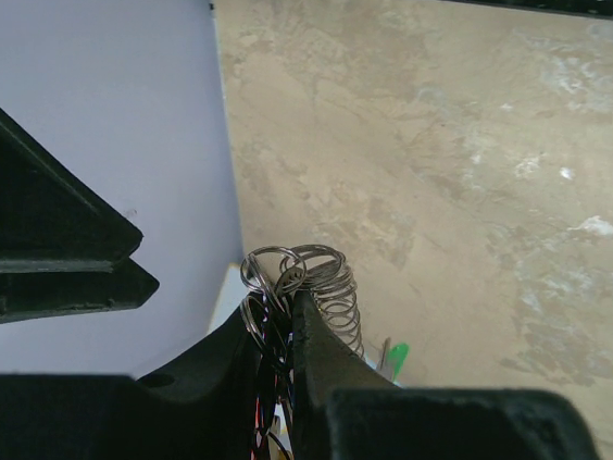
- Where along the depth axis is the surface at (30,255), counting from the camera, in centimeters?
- 10.7 cm
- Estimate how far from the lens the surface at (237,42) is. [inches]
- 23.8 in
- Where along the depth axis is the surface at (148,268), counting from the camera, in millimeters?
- 815 mm
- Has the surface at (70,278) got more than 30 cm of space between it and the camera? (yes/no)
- no
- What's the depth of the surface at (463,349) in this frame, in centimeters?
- 49.3 cm
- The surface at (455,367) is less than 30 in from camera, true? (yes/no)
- yes
